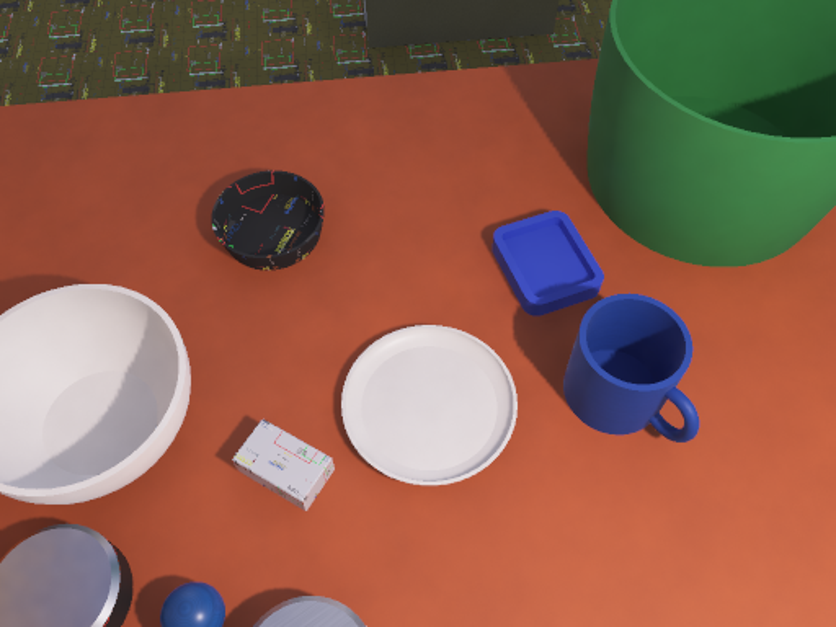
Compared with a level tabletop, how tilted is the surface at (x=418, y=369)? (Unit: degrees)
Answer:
0
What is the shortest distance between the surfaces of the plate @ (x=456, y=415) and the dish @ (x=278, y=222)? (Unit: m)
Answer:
0.105
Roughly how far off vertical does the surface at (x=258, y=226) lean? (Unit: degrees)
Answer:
90
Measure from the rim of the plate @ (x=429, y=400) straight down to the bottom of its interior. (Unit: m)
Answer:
0.009
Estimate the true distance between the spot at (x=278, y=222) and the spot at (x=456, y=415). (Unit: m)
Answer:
0.240
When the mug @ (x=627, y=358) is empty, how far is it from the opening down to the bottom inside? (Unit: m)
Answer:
0.073
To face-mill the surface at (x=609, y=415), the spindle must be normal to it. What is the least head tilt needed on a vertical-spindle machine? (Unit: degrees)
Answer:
89
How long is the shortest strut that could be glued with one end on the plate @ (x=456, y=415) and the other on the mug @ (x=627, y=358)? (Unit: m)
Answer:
0.039
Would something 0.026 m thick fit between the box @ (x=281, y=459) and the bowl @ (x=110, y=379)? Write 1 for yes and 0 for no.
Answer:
1
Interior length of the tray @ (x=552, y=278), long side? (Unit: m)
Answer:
0.070
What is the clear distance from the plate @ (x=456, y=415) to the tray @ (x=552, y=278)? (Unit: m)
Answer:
0.051
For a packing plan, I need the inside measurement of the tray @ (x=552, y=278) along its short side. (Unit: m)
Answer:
0.056
